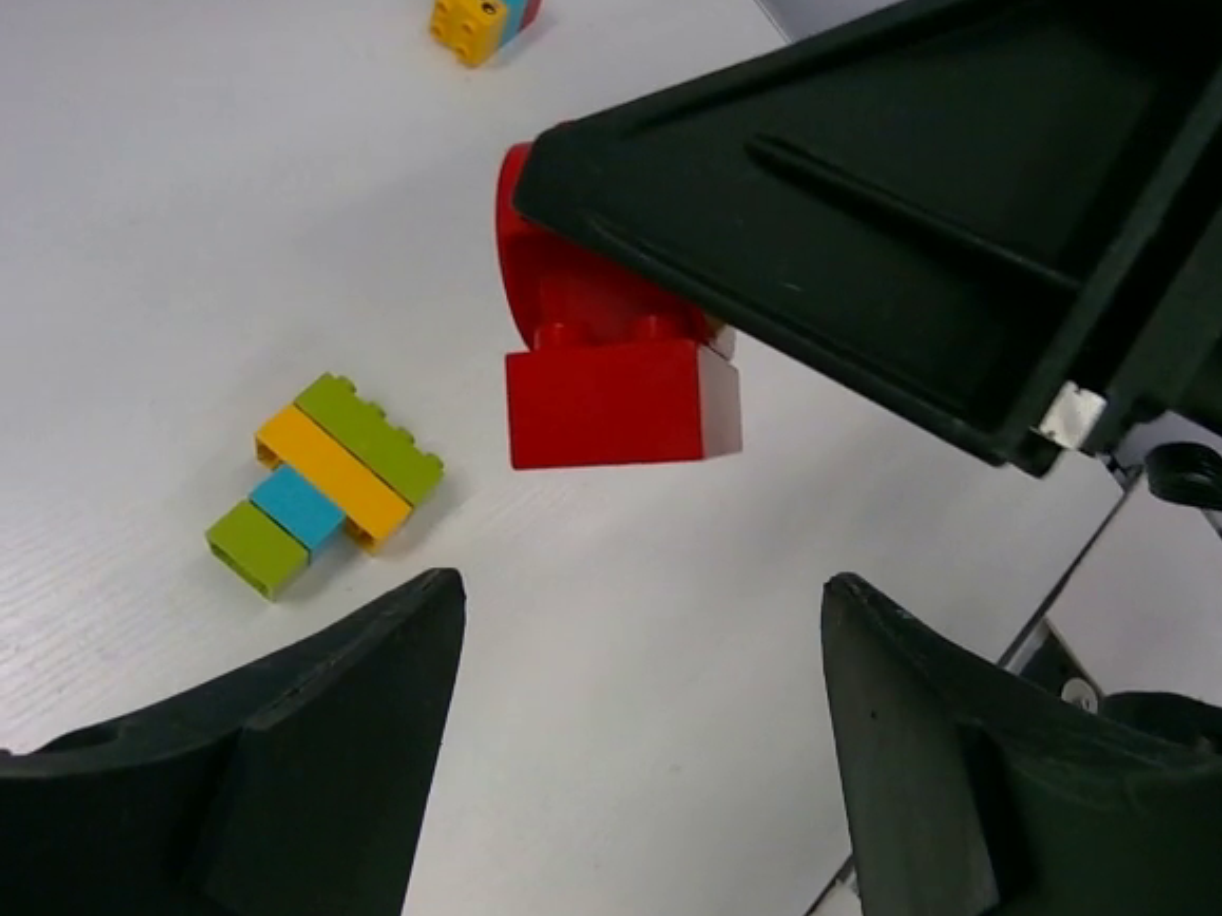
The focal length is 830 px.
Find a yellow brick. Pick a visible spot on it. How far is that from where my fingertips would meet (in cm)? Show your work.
Where the fingertips would meet: at (637, 588), depth ≈ 14.9 cm
Yellow brick: at (292, 440), depth ≈ 31.8 cm
Forward = object depth - fingertip depth = 31.8 - 14.9 = 16.9 cm
Right of the fingertips ≈ -14.0 cm
Down from the fingertips ≈ -3.8 cm
Straight-line distance = sqrt(forward^2 + right^2 + down^2) = sqrt(16.9^2 + (-14.0)^2 + (-3.8)^2) = 22.3 cm
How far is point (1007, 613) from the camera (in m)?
0.490
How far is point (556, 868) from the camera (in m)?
0.344
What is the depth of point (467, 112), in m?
0.430
